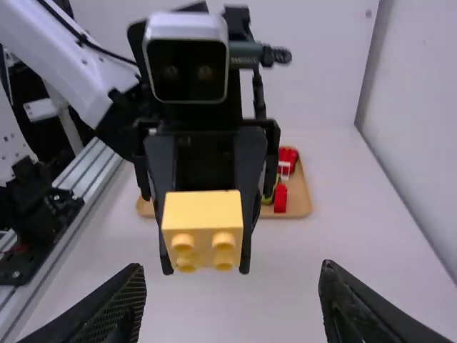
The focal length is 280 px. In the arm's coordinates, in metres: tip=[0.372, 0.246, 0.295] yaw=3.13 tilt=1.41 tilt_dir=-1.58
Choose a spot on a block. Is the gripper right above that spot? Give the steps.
Block: pixel (203, 224)
Spot straight below the gripper: below the image
Gap right in the image ≈ -0.010 m
Gap up in the image ≈ 0.021 m
Image right, in the arm's axes = (cos(yaw), sin(yaw)) = (cos(3.13), sin(3.13)) = (-1.000, 0.012)
Image up, in the arm's axes = (-sin(yaw), cos(yaw)) = (-0.012, -1.000)
Move = gap right * image right + gap up * image up = -0.010 * (-1.000, 0.012) + 0.021 * (-0.012, -1.000) = (0.010, -0.021) m
New position = tip + move = (0.372, 0.246) + (0.010, -0.021) = (0.382, 0.225) m
Distance to move = sqrt(0.010^2 + (-0.021)^2) = 0.023 m
Lined up (within 0.02 m)? 0.023 >= 0.02, so no
